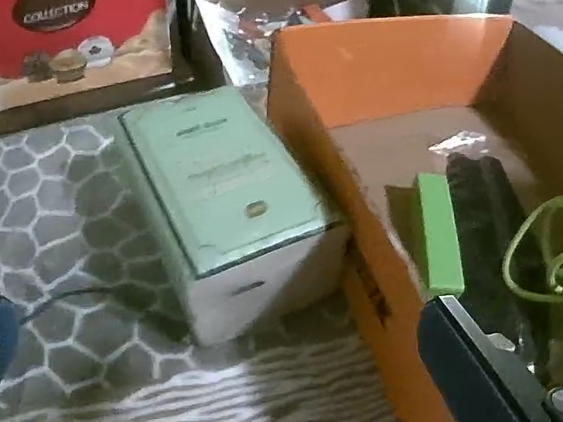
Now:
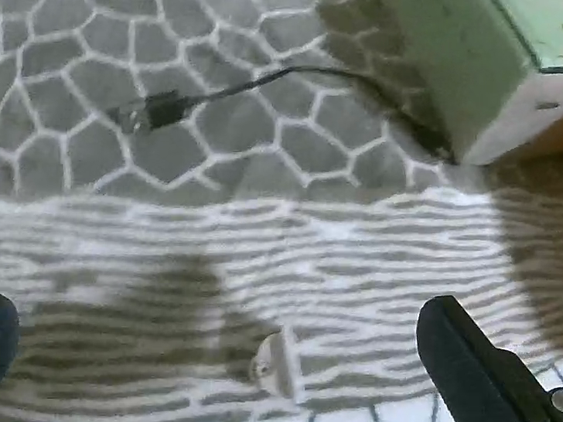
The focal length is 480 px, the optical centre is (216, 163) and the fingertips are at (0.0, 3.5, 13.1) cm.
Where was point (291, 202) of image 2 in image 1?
[58, 410]
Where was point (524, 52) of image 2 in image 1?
[185, 262]
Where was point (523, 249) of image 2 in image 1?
[284, 405]
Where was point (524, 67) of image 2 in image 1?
[185, 278]
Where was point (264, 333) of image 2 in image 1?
out of view
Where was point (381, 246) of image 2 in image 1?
out of view
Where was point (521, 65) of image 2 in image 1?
[183, 275]
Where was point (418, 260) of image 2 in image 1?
out of view
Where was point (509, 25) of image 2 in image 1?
[174, 236]
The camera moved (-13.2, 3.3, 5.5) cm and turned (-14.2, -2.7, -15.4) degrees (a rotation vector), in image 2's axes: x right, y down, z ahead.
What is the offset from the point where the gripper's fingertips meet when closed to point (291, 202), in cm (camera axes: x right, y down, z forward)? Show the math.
In image 1: (58, 410)
Lens distortion: too large to triangulate
Estimated depth ~ 19.9 cm
Right of the camera = (x - centre x) * depth / focal length = (291 - 216) * 19.9 / 480 = 3.1 cm
Down from the camera = (y - centre y) * depth / focal length = (202 - 163) * 19.9 / 480 = 1.6 cm
From the fingertips = (right, down, depth) - fingertips = (3.1, 1.6, 19.9) - (0.0, 3.5, 13.1) = (3.1, -1.9, 6.8) cm
Would closing now pinch that exact spot? no
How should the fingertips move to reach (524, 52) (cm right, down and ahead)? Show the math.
In image 1: (185, 262)
Lens distortion: too large to triangulate
Estimated depth ~ 15.9 cm
Right of the camera ~ 12.3 cm
Down from the camera ~ -4.4 cm
From the fingertips = (right, down, depth) - fingertips = (12.3, -4.4, 15.9) - (0.0, 3.5, 13.1) = (12.3, -7.9, 2.8) cm
Would closing now pinch that exact spot? no
